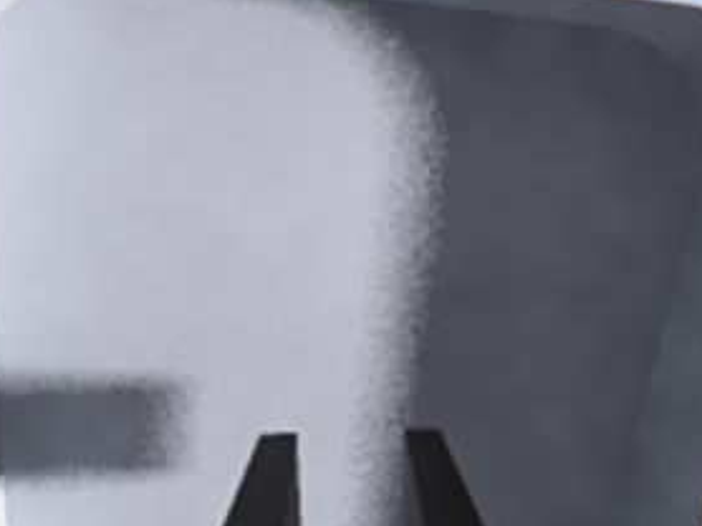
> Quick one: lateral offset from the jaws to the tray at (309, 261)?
9 millimeters left
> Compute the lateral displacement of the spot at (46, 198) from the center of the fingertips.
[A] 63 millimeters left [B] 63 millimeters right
A
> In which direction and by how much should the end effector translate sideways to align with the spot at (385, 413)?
8 millimeters right
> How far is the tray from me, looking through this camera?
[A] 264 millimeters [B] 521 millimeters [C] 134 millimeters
C
